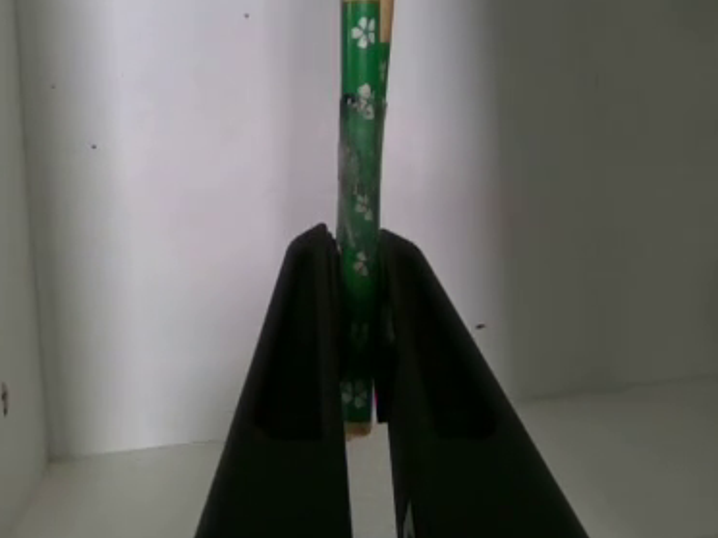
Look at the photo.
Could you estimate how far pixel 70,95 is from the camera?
22.4 centimeters
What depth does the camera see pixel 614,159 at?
25.1 centimeters
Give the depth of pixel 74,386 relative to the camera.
22.8 centimeters
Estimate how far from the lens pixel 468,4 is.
23.4 centimeters
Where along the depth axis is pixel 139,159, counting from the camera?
22.8 centimeters
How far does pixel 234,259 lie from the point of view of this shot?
22.8 centimeters
